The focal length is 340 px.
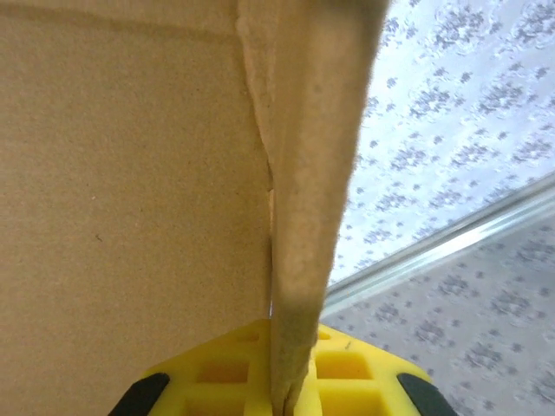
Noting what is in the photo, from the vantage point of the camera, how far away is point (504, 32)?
1.176 feet

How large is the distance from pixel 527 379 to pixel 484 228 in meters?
0.223

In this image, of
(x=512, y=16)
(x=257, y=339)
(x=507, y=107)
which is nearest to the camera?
(x=257, y=339)

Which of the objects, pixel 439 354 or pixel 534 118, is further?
pixel 439 354

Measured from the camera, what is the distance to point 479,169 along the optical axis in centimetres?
49.5

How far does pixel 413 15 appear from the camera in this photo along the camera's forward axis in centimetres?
34.5

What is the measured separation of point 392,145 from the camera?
18.18 inches

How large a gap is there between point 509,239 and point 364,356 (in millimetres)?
580

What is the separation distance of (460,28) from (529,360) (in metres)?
0.424

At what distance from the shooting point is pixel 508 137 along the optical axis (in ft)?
1.494

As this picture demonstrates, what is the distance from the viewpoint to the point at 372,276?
660 mm

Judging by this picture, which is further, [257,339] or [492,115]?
[492,115]

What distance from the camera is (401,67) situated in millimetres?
384

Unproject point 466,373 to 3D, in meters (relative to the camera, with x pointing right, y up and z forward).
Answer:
(0.274, -0.240, 0.488)

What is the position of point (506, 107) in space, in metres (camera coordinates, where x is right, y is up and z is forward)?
(0.287, 0.128, 0.422)

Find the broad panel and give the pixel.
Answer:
(130,173)

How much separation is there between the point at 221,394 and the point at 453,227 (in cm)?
60.9

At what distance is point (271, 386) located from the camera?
58mm
